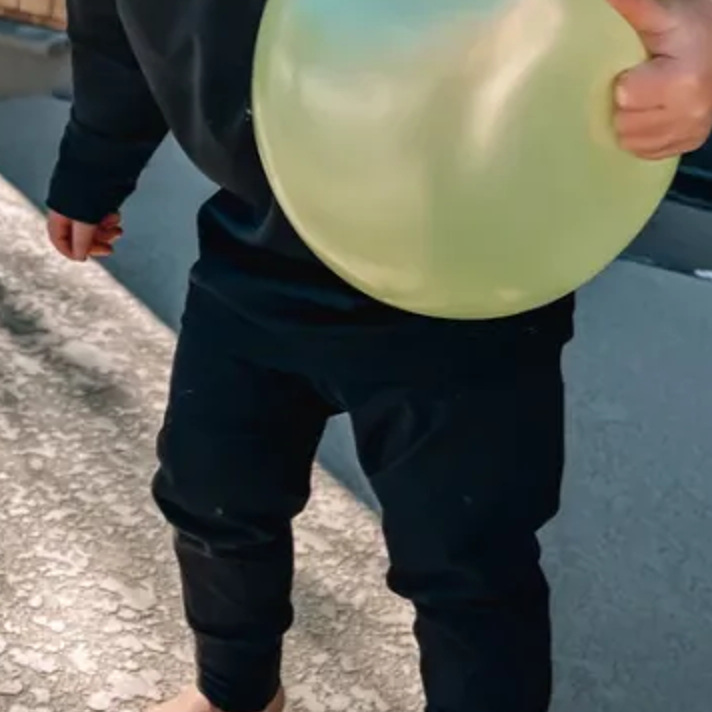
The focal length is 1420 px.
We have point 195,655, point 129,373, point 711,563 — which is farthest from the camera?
point 129,373

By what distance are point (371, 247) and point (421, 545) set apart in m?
0.33

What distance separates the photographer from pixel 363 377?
1.13 metres

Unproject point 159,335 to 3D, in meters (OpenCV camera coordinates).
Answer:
(-0.31, -0.03, 2.27)

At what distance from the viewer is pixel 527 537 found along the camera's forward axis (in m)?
1.18

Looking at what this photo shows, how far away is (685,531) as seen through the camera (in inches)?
71.8

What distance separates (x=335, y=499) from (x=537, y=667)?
0.65 metres

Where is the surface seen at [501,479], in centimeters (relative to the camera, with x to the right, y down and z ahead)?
(11, 9, 114)

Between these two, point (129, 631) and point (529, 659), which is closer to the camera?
point (529, 659)

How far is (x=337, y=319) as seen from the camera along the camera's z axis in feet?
3.71

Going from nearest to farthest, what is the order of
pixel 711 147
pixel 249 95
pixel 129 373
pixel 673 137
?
pixel 673 137 < pixel 249 95 < pixel 129 373 < pixel 711 147

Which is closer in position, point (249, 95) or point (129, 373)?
point (249, 95)

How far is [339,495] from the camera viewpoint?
187cm

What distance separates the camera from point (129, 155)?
1341 mm

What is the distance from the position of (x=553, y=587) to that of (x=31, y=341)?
36.7 inches

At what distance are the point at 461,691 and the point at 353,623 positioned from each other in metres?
0.41

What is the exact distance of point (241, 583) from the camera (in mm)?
1330

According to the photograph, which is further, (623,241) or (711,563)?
(711,563)

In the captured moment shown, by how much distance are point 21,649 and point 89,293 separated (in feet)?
3.15

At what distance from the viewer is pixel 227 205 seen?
47.7 inches

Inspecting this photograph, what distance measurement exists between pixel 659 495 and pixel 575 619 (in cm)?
30

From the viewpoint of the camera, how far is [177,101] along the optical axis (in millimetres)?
1146

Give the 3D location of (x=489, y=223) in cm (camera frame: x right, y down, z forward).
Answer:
(8, -8, 91)
